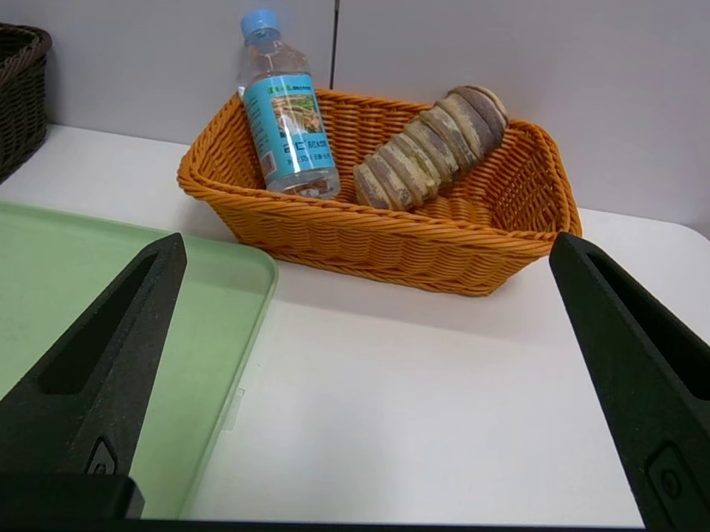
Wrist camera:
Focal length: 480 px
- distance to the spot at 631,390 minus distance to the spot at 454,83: -36.4 cm.
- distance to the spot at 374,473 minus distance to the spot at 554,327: -11.1 cm.
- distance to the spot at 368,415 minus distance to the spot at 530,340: -6.8 cm.
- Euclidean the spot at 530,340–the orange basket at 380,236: 14.7 cm.
